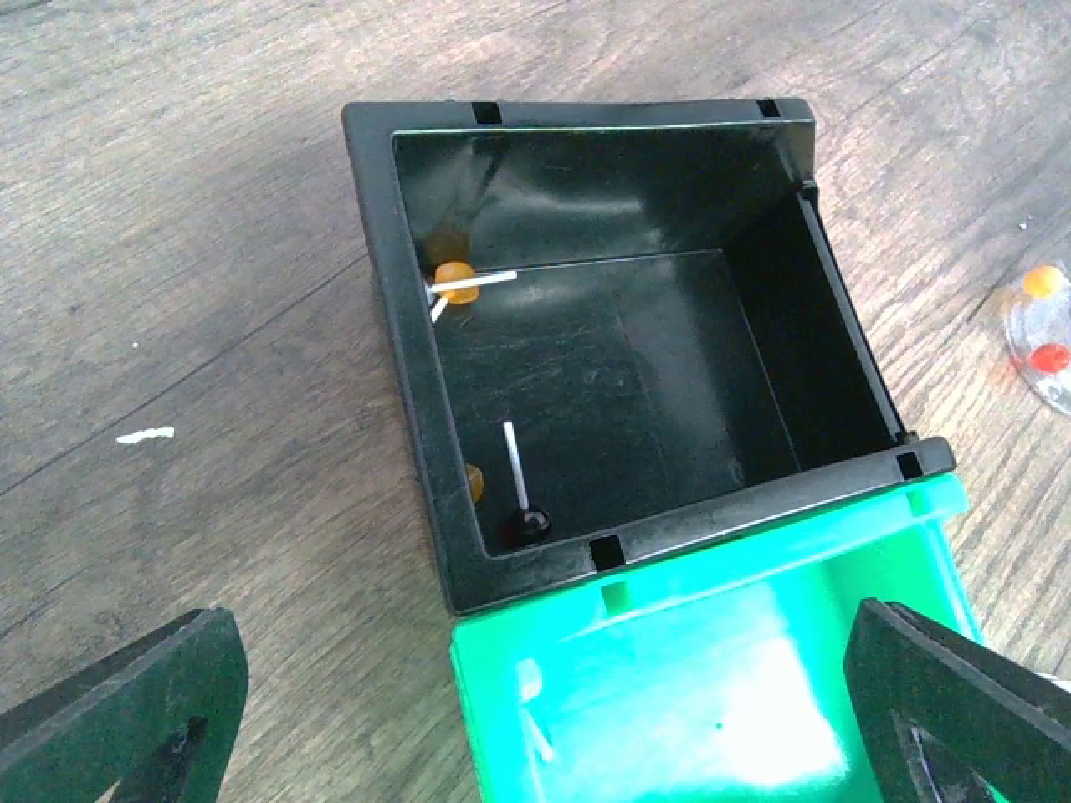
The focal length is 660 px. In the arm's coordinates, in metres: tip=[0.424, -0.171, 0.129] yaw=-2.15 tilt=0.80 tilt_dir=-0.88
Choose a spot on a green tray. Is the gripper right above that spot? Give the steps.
Green tray: pixel (681, 678)
Where the gripper would land: (492, 641)
Offset right in the picture ≈ 0.080 m
Offset up in the picture ≈ -0.015 m
Picture right, in the arm's axes = (cos(yaw), sin(yaw)) = (cos(-2.15), sin(-2.15)) = (-0.547, -0.837)
Picture up, in the arm's axes = (-sin(yaw), cos(yaw)) = (0.837, -0.547)
Move = offset right × picture right + offset up × picture up = 0.080 × (-0.547, -0.837) + (-0.015) × (0.837, -0.547) = (-0.056, -0.059) m
Goal = tip + move = (0.424, -0.171) + (-0.056, -0.059) = (0.368, -0.230) m
Length of the move = √((-0.056)² + (-0.059)²) = 0.081 m
Lined up (within 0.02 m)? 0.081 ≥ 0.02, so no
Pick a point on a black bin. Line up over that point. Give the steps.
Black bin: pixel (675, 358)
Where the gripper would land: (492, 641)
Offset right in the picture ≈ 0.085 m
Offset up in the picture ≈ 0.099 m
Picture right, in the arm's axes = (cos(yaw), sin(yaw)) = (cos(-2.15), sin(-2.15)) = (-0.547, -0.837)
Picture up, in the arm's axes = (-sin(yaw), cos(yaw)) = (0.837, -0.547)
Move = offset right × picture right + offset up × picture up = 0.085 × (-0.547, -0.837) + 0.099 × (0.837, -0.547) = (0.036, -0.125) m
Goal = tip + move = (0.424, -0.171) + (0.036, -0.125) = (0.460, -0.296) m
Length of the move = √(0.036² + (-0.125)²) = 0.130 m
Lined up already (within 0.02 m)? 0.130 ≥ 0.02, so no
